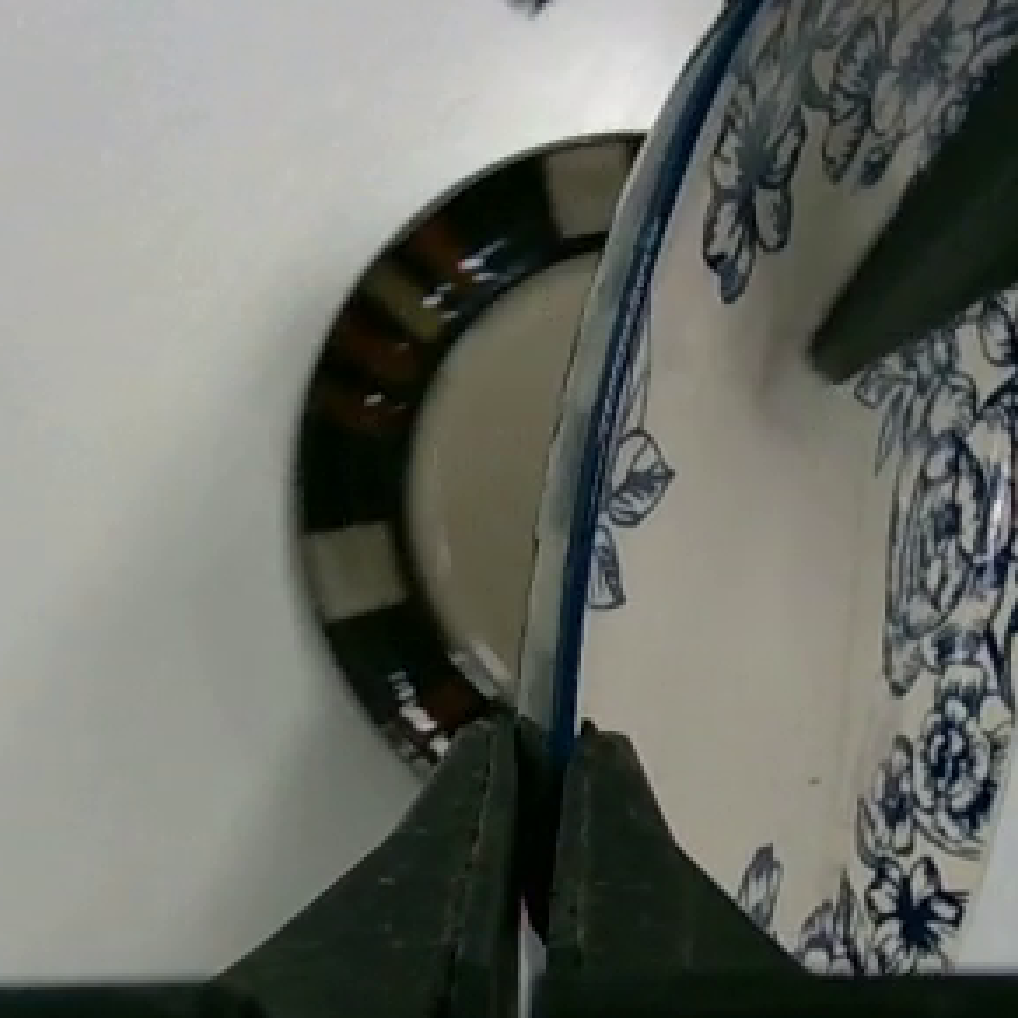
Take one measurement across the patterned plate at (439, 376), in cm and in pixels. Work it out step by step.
Actual size ≈ 16.3 cm
Edges: (368, 708), (495, 170)
Apparent size = √((495 − 368)² + (708 − 170)²) = 553 px
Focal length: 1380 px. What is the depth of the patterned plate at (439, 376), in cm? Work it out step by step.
Distance = focal length × actual size ÷ apparent size = 1380 × 16.3 ÷ 553 = 40.7 cm
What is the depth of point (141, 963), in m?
0.388
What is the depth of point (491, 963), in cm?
9.0
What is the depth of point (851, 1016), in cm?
3.4
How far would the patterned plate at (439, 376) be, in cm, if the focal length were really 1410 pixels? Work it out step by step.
Distance = focal length × actual size ÷ apparent size = 1410 × 16.3 ÷ 553 = 41.6 cm
